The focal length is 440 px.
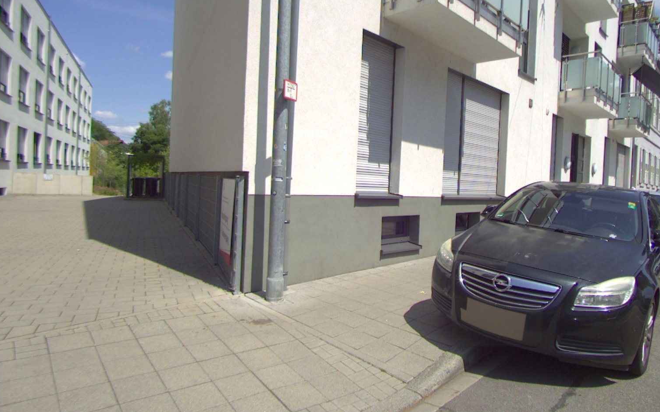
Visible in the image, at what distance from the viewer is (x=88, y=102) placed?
50.7 metres

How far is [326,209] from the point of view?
593cm

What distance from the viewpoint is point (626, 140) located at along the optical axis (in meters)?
19.2

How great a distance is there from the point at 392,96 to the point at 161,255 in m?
4.53

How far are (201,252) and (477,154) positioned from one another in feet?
19.8

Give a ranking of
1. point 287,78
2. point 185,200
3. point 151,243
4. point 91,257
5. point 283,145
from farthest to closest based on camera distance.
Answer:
point 185,200
point 151,243
point 91,257
point 283,145
point 287,78

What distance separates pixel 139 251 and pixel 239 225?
10.7 ft

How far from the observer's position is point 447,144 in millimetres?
8470

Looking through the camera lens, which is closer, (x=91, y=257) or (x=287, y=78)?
(x=287, y=78)

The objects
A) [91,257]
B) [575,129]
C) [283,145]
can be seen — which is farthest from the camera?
[575,129]

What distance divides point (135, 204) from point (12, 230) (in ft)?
28.5

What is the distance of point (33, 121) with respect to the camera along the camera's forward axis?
2573 centimetres

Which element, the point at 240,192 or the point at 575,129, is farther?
the point at 575,129

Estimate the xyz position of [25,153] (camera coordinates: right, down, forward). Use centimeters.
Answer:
(-1692, -283, 2454)

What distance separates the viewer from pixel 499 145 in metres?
10.2

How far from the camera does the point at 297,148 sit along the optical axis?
5539 mm

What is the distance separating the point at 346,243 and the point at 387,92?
2.54 meters

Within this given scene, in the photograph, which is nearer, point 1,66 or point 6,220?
point 6,220

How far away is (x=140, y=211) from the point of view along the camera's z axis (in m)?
15.3

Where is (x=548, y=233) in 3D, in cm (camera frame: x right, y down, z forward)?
(203, 24, 400)

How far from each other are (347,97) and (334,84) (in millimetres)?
293

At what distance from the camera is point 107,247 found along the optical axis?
7.84 m

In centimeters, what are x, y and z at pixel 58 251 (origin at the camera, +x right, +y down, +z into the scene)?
(-446, 72, 731)
